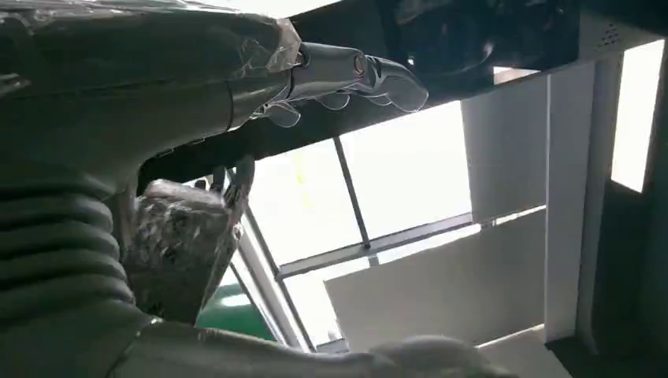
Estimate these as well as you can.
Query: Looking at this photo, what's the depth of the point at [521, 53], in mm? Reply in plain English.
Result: It's roughly 413 mm from the lens.
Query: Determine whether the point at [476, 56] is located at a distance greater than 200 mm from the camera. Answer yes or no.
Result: Yes
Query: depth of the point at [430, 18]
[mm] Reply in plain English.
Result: Estimated at 392 mm.
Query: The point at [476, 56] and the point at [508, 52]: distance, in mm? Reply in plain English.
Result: They're about 40 mm apart.
